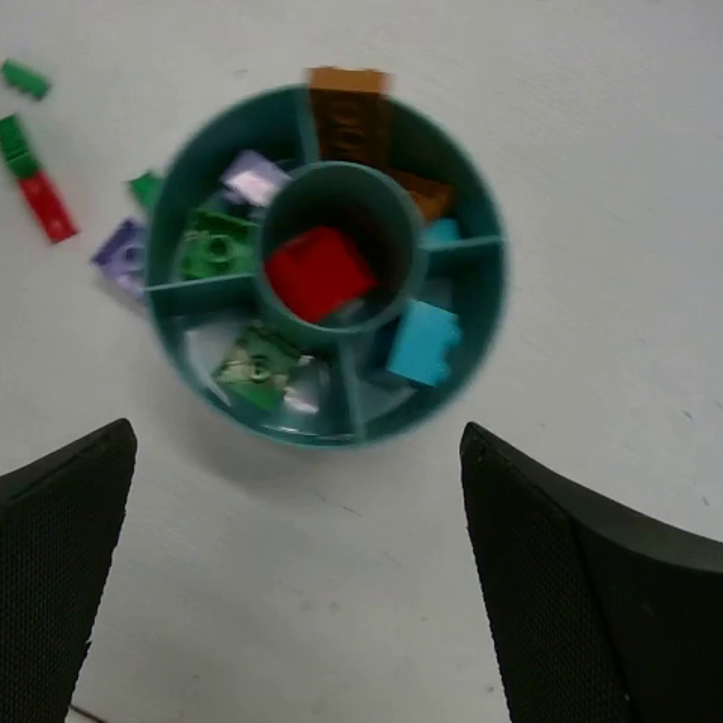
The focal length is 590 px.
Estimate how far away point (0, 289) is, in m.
0.311
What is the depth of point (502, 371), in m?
0.337
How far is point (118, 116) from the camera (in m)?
0.322
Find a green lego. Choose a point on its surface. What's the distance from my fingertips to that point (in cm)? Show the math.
Where the fingertips would meet: at (294, 436), depth ≈ 14.9 cm
Green lego: at (261, 362), depth ≈ 28.1 cm
Forward = object depth − fingertip depth = 28.1 − 14.9 = 13.2 cm
Right of the fingertips ≈ -2.1 cm
Down from the fingertips ≈ -2.0 cm
Distance = √(forward² + right² + down²) = √(13.2² + (-2.1)² + (-2.0)²) = 13.5 cm
